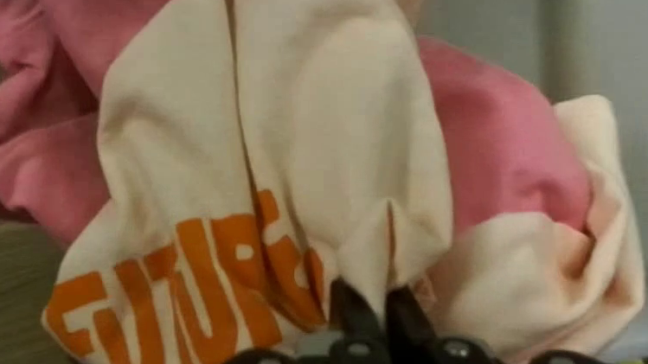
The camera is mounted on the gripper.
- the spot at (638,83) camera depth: 31 centimetres
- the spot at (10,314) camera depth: 66 centimetres
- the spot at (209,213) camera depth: 16 centimetres
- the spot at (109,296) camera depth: 16 centimetres
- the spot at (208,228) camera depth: 16 centimetres
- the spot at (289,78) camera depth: 17 centimetres
